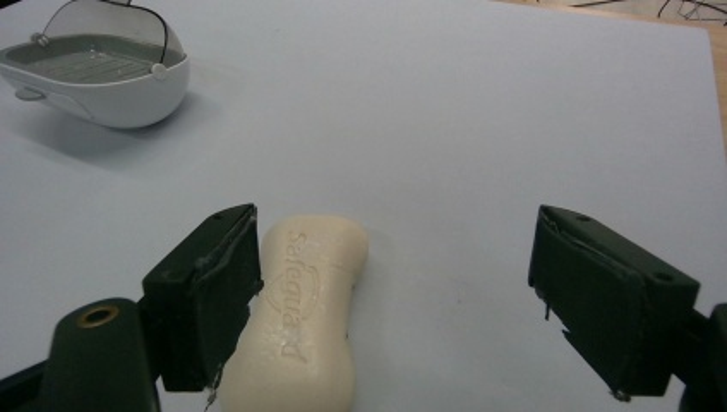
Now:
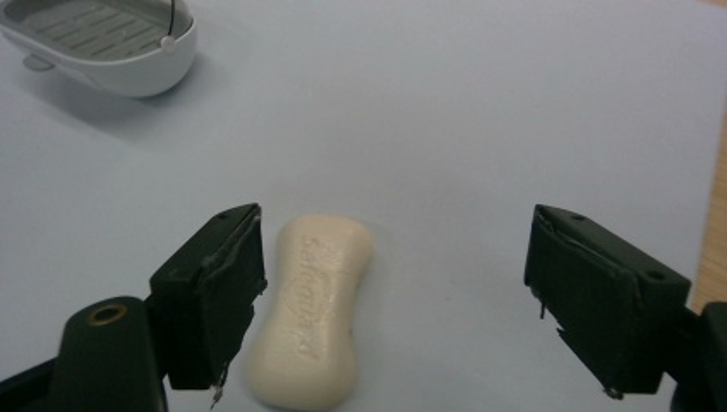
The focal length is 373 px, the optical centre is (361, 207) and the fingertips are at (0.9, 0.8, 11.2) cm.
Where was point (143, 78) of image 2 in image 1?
[133, 105]
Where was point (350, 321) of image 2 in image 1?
[346, 325]
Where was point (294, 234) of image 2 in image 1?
[281, 230]
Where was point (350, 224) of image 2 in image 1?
[343, 221]
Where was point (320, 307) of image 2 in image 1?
[308, 303]
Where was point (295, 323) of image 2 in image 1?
[280, 322]
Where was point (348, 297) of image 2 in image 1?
[342, 296]
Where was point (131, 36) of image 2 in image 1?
[125, 74]
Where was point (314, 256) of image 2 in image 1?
[302, 250]
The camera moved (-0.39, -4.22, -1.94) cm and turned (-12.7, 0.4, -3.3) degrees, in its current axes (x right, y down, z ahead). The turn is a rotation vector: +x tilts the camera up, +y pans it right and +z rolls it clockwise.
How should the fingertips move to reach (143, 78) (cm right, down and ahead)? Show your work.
In image 1: (133, 105)
Lens distortion: small
Corrected for the turn = (133, 105) rotated by (12.7, -0.4, 3.3) degrees = (116, -7)
Parallax in y = -7 - 78 = -85 px
Pixels from centre = -7 - 207 = -214 px
Depth = (focal length * move down - pixels from centre * move ahead) / parallax = (373 * (-4.22) - (-214) * (-1.94)) / (-85) = (-1574.06 - 415.16) / (-85) = -1989.22 / (-85) = 23.4 cm
Right of the camera ≈ -13.9 cm
Down from the camera ≈ -8.1 cm
From the fingertips = (right, down, depth) - fingertips = (-13.9, -8.1, 23.4) - (0.9, 0.8, 11.2) = (-14.8, -8.9, 12.2) cm
If I closed now, would that point be between the fingertips? no
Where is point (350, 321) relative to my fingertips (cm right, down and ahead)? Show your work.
In image 1: (346, 325)
Lens distortion: small
Corrected for the turn = (346, 325) rotated by (12.7, -0.4, 3.3) degrees = (340, 238)
Parallax in y = 238 - 321 = -83 px
Pixels from centre = 238 - 207 = 31 px
Depth = (focal length * move down - pixels from centre * move ahead) / parallax = (373 * (-4.22) - 31 * (-1.94)) / (-83) = (-1574.06 - (-60.14)) / (-83) = -1513.92 / (-83) = 18.2 cm
Right of the camera = (x - centre x) * depth / focal length = (350 - 361) * 18.2 / 373 = -0.5 cm
Down from the camera = (y - centre y) * depth / focal length = (321 - 207) * 18.2 / 373 = 5.6 cm
From the fingertips = (right, down, depth) - fingertips = (-0.5, 5.6, 18.2) - (0.9, 0.8, 11.2) = (-1.4, 4.8, 7.0) cm
If I closed now, would that point be between the fingertips? no
